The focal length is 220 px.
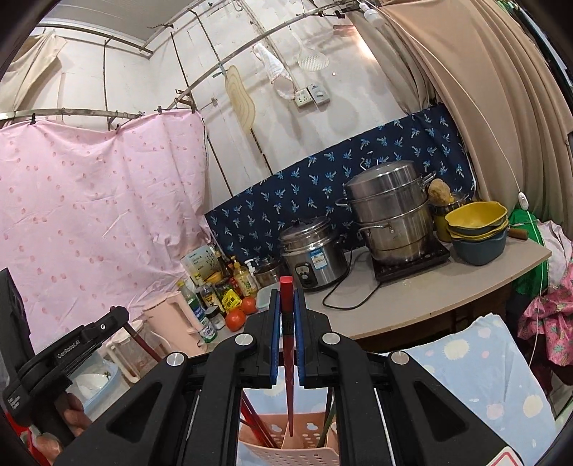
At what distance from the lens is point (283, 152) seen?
44.76 inches

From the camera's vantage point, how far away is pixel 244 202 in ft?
3.82

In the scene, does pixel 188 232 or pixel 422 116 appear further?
pixel 188 232

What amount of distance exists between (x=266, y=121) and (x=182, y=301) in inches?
39.47

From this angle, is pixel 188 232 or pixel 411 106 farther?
pixel 188 232

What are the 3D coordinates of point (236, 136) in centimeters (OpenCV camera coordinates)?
(-30.4, -60.9, 117.5)

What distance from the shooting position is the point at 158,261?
88.6 cm

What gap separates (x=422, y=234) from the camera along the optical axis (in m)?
0.64

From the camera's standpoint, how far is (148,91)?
112.4cm

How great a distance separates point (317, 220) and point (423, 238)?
421 millimetres

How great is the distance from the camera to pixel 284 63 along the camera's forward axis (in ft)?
3.16

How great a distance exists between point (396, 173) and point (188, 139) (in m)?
1.11

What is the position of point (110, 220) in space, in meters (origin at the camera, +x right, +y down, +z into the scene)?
(-0.722, -0.083, 0.684)

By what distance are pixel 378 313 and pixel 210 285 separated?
0.81 metres

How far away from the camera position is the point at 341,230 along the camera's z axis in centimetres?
107.9

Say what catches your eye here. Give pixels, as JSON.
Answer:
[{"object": "brighter red chopstick", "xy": [288, 387]}, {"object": "light blue patterned cloth", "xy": [476, 369]}]

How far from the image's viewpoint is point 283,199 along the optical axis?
3.613ft

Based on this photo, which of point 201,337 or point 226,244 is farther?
point 226,244
